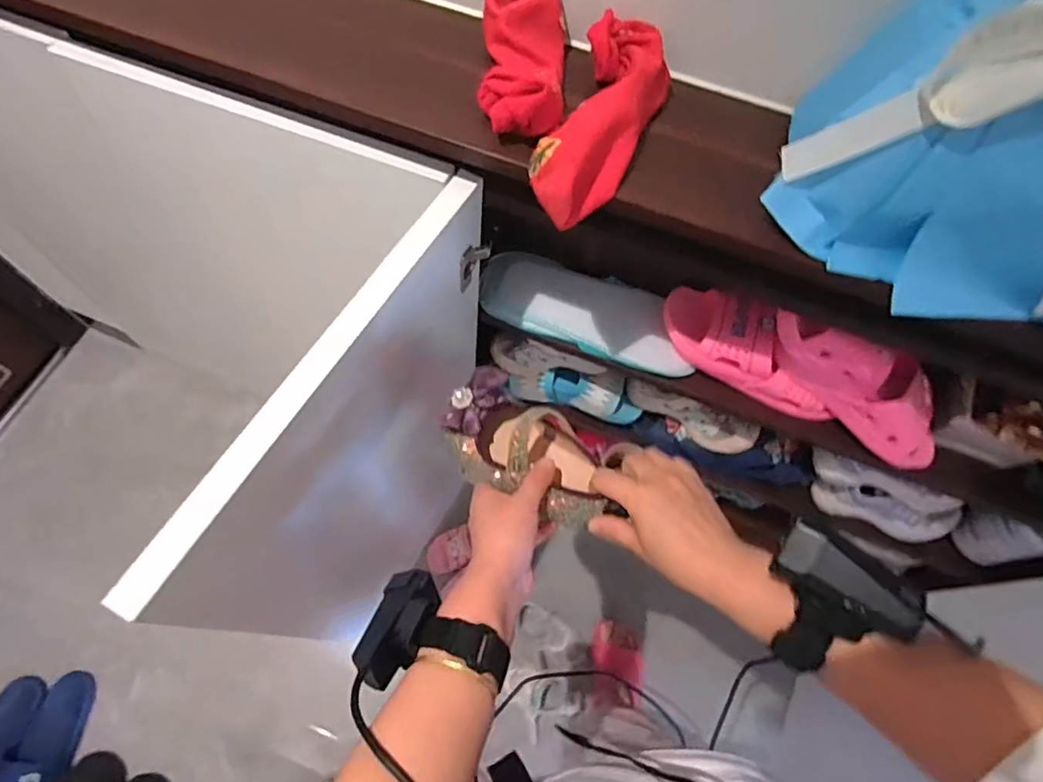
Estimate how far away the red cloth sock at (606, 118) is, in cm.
45.3
